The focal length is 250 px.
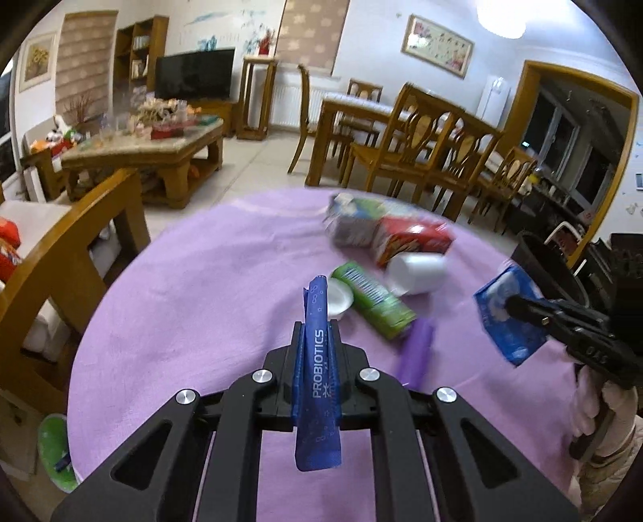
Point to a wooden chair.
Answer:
[72,257]

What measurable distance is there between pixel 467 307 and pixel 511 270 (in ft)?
0.303

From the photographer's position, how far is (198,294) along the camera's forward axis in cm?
19.5

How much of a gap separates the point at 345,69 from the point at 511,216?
2.784m

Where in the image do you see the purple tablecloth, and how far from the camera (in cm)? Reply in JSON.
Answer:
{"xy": [193, 305], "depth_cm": 18.7}

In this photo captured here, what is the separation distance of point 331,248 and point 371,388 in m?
0.202

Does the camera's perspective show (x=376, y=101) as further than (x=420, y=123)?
Yes

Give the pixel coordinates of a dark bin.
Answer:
(547, 269)

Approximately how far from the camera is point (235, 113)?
2.524m

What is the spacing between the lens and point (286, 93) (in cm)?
267.1

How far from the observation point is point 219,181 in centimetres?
182.2

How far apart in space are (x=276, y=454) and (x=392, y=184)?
2150 mm

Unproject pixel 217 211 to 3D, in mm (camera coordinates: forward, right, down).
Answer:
(275, -118, -69)

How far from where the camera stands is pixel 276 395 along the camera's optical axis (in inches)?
2.87

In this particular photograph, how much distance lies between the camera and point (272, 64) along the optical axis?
6.963ft

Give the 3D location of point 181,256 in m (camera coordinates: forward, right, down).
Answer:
(0.219, -0.133, -0.012)

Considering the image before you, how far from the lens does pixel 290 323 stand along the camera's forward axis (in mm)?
193

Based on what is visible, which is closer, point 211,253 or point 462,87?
point 211,253

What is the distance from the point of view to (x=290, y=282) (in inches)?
8.77

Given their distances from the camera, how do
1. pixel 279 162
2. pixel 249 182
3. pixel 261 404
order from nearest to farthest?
pixel 261 404 < pixel 249 182 < pixel 279 162
